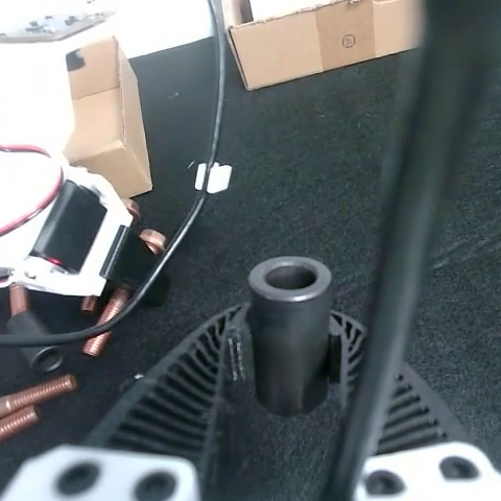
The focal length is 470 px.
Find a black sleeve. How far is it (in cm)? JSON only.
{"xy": [290, 313], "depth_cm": 10.3}
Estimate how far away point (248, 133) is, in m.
0.340
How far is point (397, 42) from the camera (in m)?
0.348
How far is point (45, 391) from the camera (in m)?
0.231
